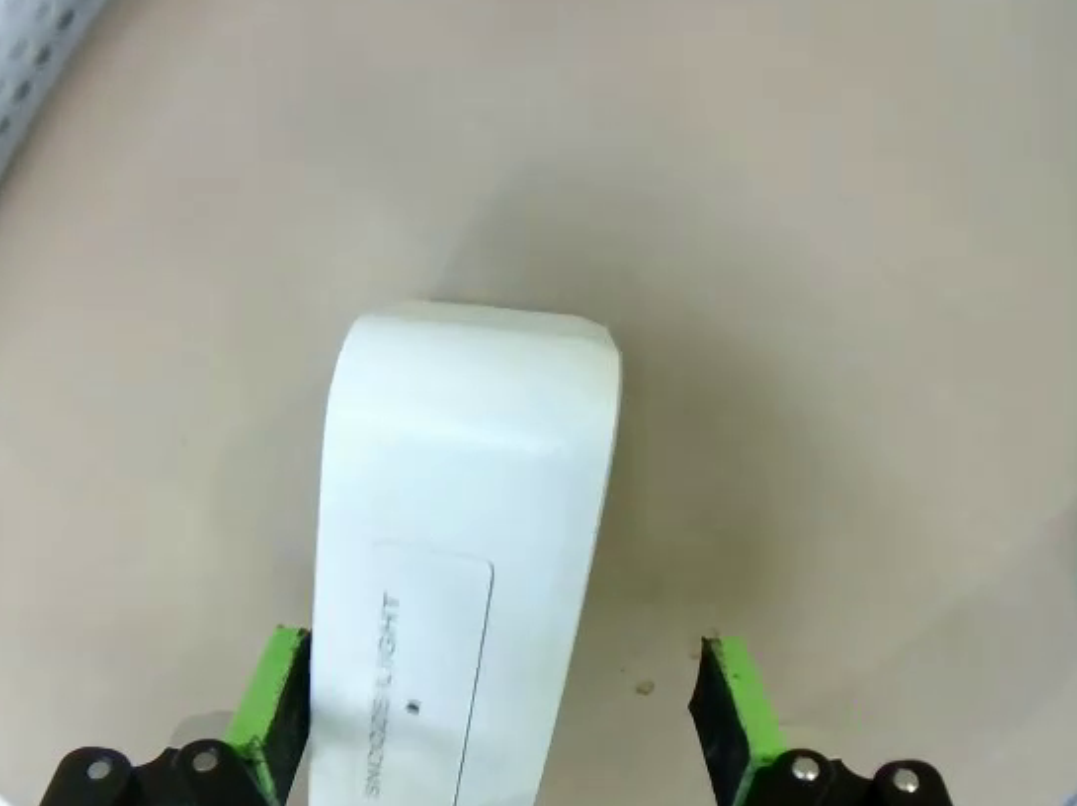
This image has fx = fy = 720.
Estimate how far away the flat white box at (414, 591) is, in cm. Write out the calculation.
Real span ≈ 4.8 cm
Edges: (315, 581), (580, 609)
Span in the image = √((580 − 315)² + (609 − 581)²) = 266 px
Distance from the camera = focal length × real span ÷ span in the image = 720 × 4.8 ÷ 266 = 13.0 cm
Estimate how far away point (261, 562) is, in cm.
20.3
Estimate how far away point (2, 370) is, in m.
0.197
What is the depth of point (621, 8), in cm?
15.5
